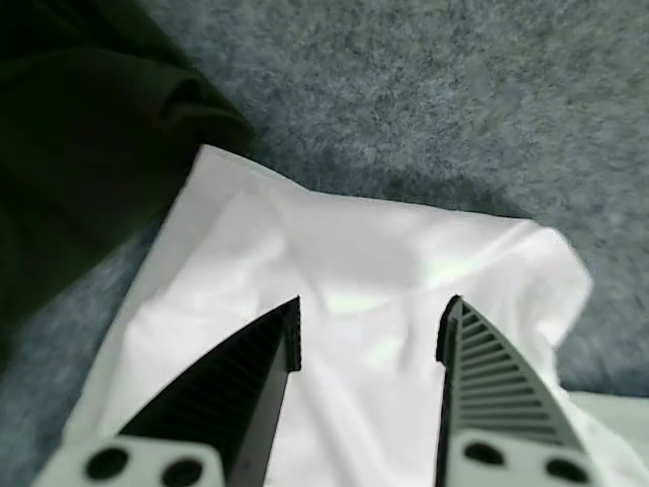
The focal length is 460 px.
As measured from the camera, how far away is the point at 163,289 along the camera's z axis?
0.519ft

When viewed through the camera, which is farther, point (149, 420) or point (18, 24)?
point (18, 24)

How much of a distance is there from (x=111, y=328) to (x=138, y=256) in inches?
1.09

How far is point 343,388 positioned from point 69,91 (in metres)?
0.135

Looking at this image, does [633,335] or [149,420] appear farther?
[633,335]

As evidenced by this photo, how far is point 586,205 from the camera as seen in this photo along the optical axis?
156 millimetres

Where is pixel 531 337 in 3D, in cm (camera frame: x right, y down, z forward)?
(7.4, 3.4, 16.0)

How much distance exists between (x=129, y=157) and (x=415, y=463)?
0.490 ft

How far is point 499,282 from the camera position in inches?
6.17

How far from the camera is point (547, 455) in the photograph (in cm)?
7.2

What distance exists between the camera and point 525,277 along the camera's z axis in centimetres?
15.7

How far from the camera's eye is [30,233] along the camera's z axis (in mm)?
154

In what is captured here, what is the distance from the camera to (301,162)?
15.2 centimetres

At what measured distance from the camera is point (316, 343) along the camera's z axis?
16.5cm

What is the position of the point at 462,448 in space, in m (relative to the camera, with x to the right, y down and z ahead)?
(0.023, 0.034, 0.074)

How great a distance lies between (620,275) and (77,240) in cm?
18.7

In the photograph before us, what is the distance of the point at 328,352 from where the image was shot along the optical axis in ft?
0.545

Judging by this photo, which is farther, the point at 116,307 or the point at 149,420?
the point at 116,307

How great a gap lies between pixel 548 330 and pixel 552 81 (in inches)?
3.25

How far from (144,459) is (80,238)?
0.344ft

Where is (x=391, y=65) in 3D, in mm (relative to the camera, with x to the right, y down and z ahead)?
(23, -54, 144)
